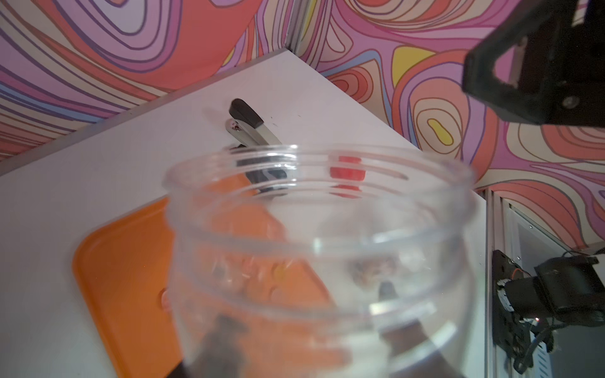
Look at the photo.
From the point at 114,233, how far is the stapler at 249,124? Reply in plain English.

approx 24.5 cm

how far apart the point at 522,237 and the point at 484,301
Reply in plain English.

Looks like 28.0 cm.

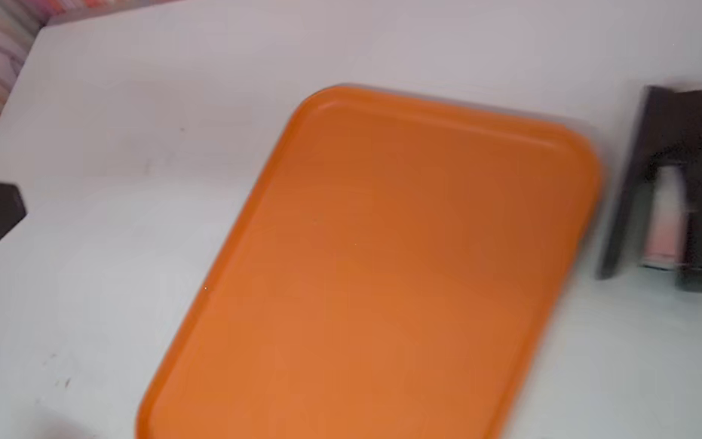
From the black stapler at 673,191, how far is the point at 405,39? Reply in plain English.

approx 22.4 cm

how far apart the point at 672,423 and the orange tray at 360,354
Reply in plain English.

Looks like 16.1 cm.

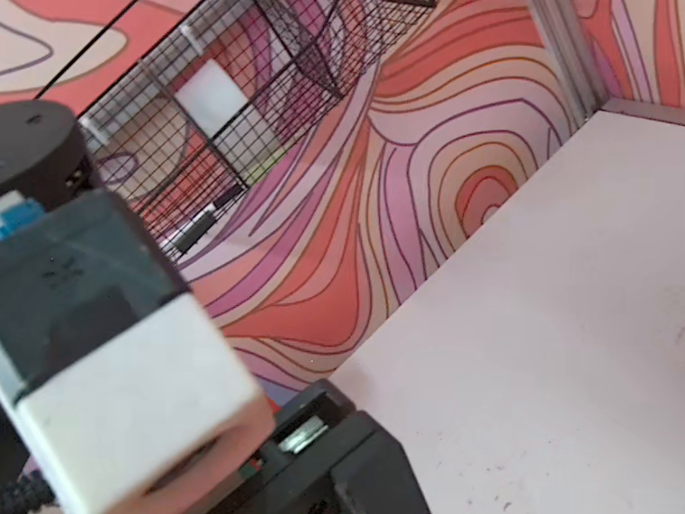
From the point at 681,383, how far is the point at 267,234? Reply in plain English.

approx 48.4 cm

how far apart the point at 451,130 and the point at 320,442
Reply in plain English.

Looks like 68.5 cm.

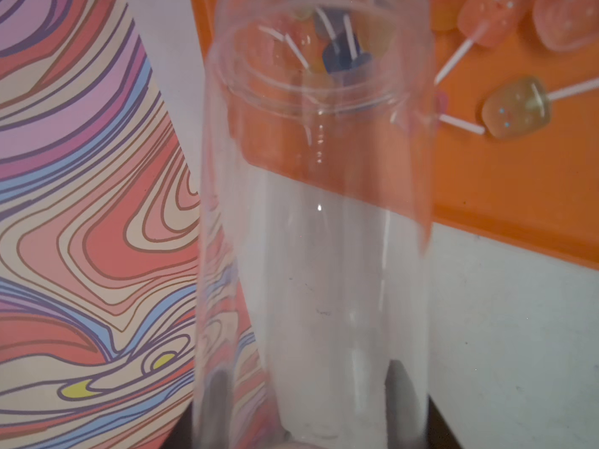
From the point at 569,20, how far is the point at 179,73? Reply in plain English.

approx 31.8 cm

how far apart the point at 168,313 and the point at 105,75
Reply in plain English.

Looks like 32.0 cm.

